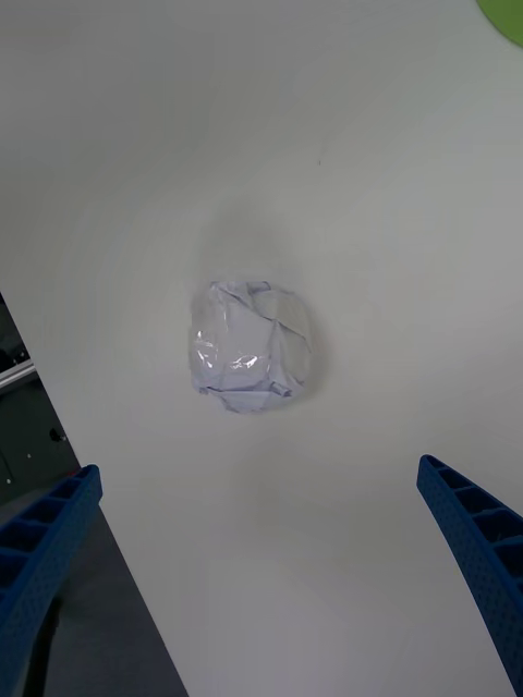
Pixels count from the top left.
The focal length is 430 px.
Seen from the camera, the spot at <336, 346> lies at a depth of 0.28 metres.
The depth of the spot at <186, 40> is 0.29 metres.
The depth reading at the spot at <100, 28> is 0.29 metres.
